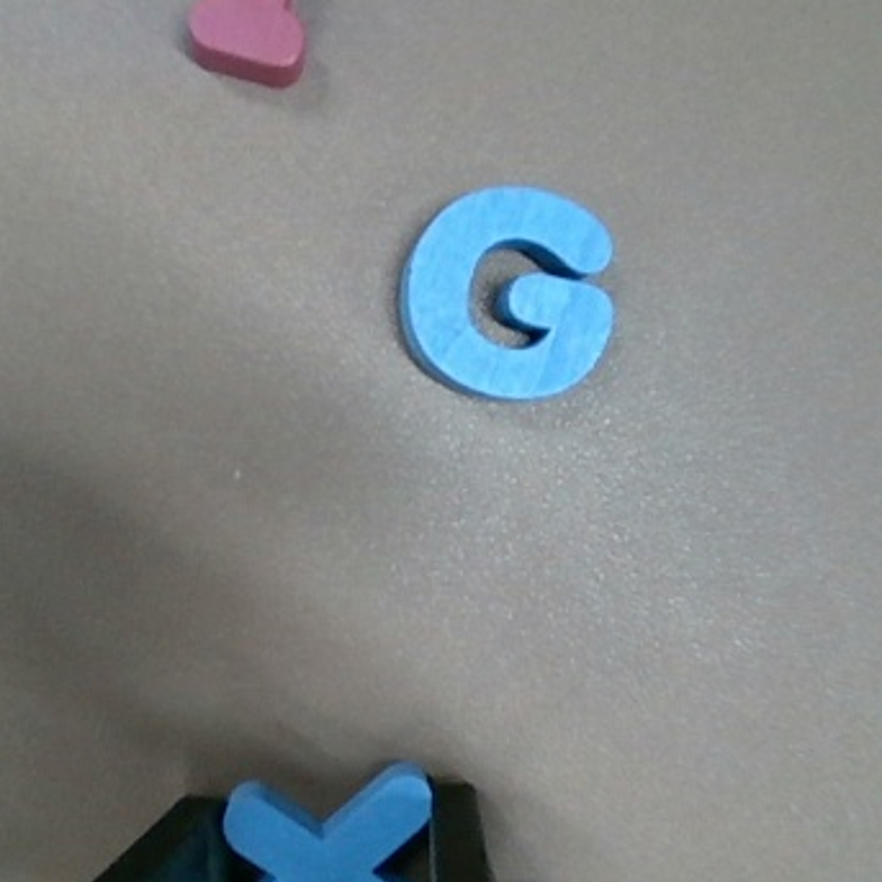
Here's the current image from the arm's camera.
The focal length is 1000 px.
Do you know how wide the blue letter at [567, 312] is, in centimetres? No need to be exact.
Roughly 3 centimetres
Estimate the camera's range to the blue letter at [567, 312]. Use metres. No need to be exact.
Roughly 0.15 metres
